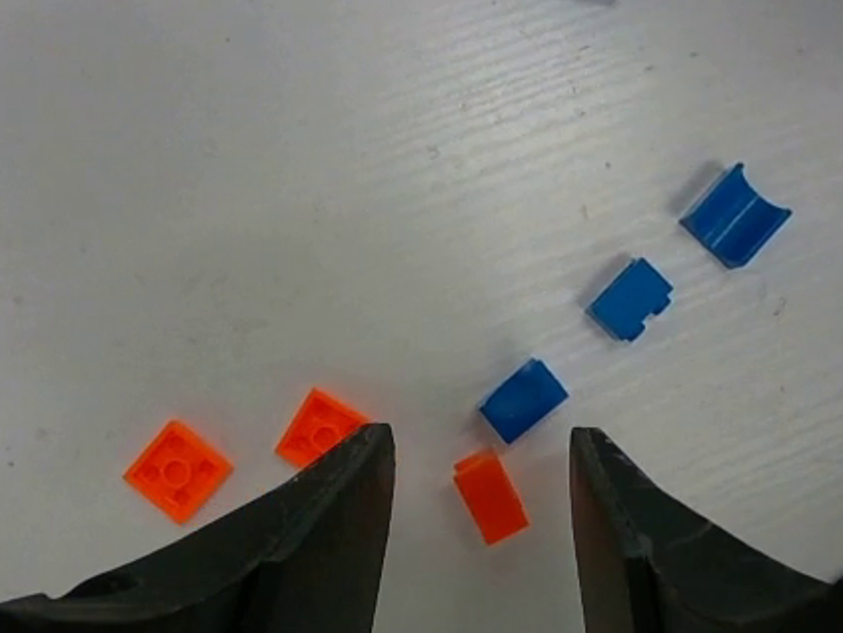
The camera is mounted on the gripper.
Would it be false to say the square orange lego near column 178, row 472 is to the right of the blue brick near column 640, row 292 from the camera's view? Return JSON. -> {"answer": "yes"}
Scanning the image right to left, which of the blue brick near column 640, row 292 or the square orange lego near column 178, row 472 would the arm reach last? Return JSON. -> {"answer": "the square orange lego"}
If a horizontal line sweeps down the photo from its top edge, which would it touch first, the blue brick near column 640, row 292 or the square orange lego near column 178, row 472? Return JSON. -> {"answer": "the blue brick"}
